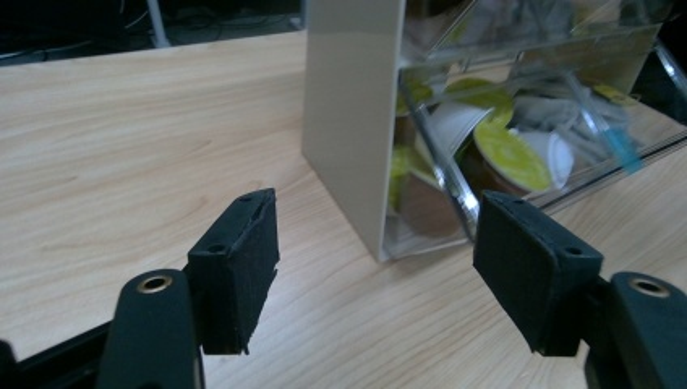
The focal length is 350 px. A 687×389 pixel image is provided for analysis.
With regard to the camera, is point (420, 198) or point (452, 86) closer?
point (420, 198)

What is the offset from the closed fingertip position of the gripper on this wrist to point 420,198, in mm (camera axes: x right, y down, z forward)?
(35, -5, 91)

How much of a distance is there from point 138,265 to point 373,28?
0.19 metres

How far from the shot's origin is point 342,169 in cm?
24.5

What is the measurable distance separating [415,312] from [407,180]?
0.274 feet

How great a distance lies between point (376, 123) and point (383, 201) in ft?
0.16

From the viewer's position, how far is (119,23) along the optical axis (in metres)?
1.31

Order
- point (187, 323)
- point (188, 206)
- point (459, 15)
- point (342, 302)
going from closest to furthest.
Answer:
point (187, 323), point (459, 15), point (342, 302), point (188, 206)

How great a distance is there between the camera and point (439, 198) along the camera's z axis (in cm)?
19.5

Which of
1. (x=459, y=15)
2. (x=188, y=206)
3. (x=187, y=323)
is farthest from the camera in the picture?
(x=188, y=206)

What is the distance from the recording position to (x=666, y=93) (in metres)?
0.28

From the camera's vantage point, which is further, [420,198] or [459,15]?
[420,198]

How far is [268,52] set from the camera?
1.368ft

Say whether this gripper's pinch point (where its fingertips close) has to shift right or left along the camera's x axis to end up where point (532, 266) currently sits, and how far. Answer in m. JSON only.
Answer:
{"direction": "right", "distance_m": 0.031}

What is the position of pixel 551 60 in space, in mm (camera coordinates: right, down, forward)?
(152, -98, 255)

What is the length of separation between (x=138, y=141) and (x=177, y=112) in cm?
4.8

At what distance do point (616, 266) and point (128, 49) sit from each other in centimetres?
187.1

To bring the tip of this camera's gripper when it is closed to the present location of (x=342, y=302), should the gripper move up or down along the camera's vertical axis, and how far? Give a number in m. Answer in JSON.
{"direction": "down", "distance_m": 0.059}

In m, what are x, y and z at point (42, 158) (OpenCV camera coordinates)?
(-0.225, -0.028, 0.260)

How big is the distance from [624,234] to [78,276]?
402mm

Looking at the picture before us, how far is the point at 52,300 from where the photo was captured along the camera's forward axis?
19.4 centimetres

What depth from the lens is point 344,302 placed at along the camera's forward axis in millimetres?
220

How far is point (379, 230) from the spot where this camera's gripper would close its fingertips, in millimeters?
114

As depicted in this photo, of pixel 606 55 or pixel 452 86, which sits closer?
pixel 452 86

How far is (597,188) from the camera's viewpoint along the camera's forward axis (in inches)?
8.12

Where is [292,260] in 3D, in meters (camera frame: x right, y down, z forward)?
(-0.034, 0.043, 0.235)

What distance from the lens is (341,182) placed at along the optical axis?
0.834 ft
